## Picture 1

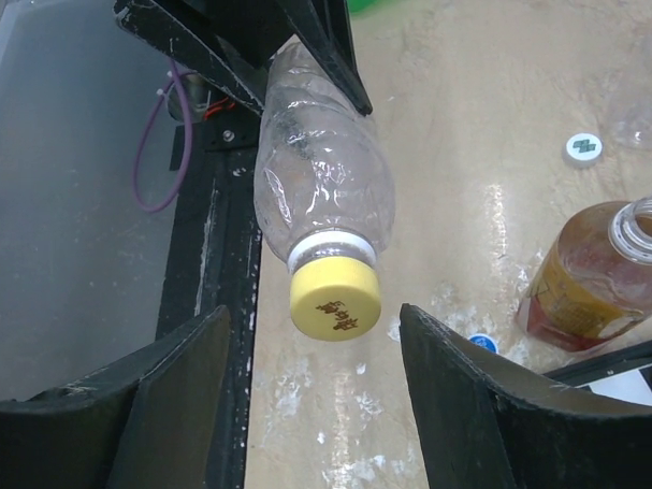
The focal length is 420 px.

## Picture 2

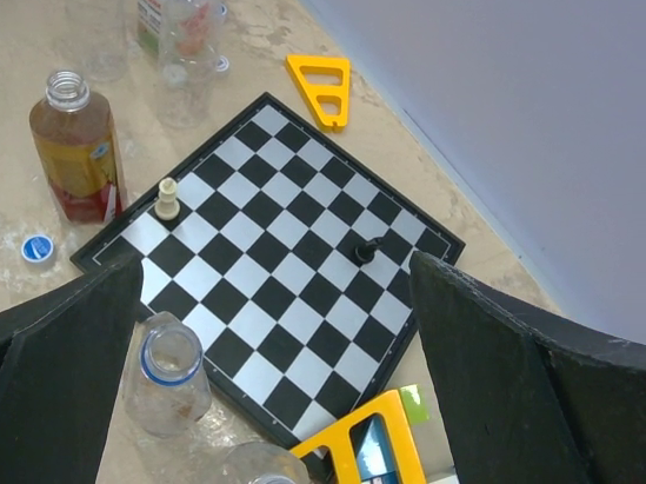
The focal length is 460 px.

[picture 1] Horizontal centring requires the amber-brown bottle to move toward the left.
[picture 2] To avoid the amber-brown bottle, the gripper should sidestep right.
